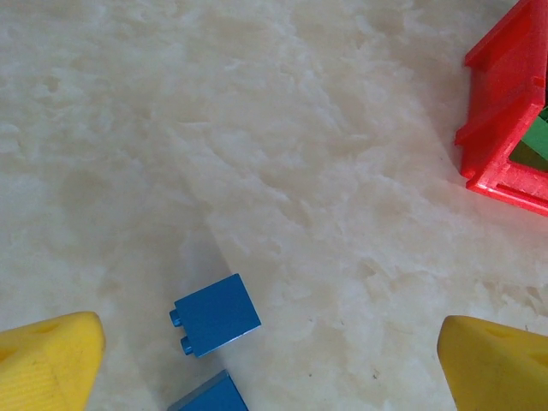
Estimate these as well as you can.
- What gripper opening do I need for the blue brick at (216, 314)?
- Around 3.7 centimetres
